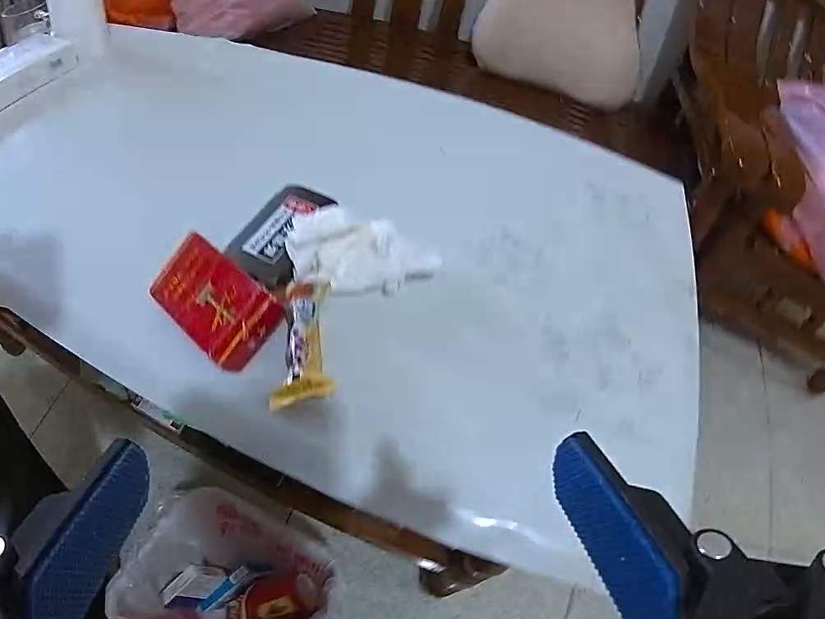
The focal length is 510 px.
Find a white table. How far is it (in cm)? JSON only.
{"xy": [520, 300], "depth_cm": 38.4}
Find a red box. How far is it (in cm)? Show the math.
Position in the image: (218, 300)
Opposite edges: (188, 336), (241, 270)
Size in pixels = sqrt((241 - 188)^2 + (336 - 270)^2) = 85 px
Physical size ≈ 5.6 cm
Distance from the camera = focal length * physical size / size in pixels = 510 * 5.6 / 85 = 33.6 cm
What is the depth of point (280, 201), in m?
0.40
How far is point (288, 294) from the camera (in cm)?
34.3
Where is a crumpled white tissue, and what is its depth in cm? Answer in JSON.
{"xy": [364, 251], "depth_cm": 36.4}
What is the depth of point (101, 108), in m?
0.53
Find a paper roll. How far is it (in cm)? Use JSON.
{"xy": [76, 4], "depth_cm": 54.5}
